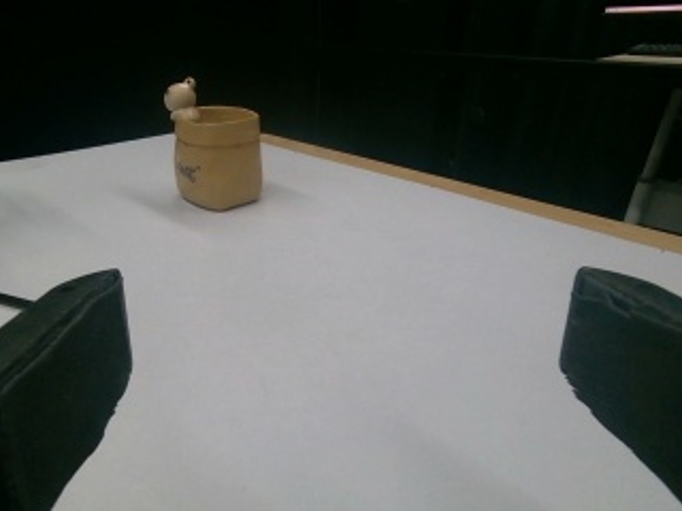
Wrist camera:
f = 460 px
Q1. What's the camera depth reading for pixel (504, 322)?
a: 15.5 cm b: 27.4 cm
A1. b: 27.4 cm

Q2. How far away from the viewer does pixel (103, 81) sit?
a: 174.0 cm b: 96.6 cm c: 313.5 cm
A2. b: 96.6 cm

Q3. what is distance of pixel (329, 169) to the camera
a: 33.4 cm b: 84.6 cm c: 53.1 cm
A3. c: 53.1 cm

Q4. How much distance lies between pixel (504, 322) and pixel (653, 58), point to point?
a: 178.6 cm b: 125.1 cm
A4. b: 125.1 cm

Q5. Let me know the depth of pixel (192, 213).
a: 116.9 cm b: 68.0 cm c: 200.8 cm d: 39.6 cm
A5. d: 39.6 cm

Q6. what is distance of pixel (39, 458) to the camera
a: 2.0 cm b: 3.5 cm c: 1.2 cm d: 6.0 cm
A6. d: 6.0 cm

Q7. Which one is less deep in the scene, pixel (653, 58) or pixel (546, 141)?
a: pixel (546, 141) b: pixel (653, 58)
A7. b: pixel (653, 58)

